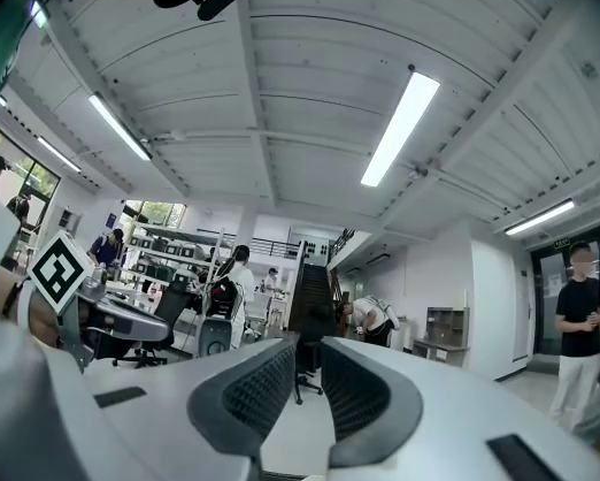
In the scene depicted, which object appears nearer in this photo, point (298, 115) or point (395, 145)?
point (395, 145)

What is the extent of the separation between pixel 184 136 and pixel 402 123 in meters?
2.26

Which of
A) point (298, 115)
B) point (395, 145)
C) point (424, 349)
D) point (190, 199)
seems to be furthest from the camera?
point (190, 199)

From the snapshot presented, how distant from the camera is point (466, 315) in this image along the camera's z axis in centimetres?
181.8

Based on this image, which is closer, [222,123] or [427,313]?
[222,123]

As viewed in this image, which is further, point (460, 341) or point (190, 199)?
point (190, 199)

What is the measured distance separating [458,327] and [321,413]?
236.1 centimetres

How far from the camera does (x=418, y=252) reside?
3.50 m

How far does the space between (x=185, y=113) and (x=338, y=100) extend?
70.74 inches

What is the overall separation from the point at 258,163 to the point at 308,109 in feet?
3.18

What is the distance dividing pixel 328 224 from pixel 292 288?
2289 mm

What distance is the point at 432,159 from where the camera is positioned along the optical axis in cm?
165.8

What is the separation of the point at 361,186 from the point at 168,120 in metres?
2.89

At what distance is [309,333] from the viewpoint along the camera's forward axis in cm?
214.9

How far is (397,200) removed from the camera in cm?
253.3

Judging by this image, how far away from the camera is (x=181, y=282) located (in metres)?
2.07

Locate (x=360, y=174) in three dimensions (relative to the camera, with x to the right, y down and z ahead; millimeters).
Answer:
(831, -933, 2281)

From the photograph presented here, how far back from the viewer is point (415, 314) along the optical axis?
3087mm

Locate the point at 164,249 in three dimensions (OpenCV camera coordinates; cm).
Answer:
(-233.4, 11.3, 259.5)

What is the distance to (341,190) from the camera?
8.890 feet

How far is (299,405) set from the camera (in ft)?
4.68

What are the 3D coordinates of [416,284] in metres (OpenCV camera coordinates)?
(2.608, 0.962, 3.327)

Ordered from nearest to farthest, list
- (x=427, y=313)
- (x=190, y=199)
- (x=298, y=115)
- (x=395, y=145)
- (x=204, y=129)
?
(x=395, y=145), (x=298, y=115), (x=204, y=129), (x=427, y=313), (x=190, y=199)
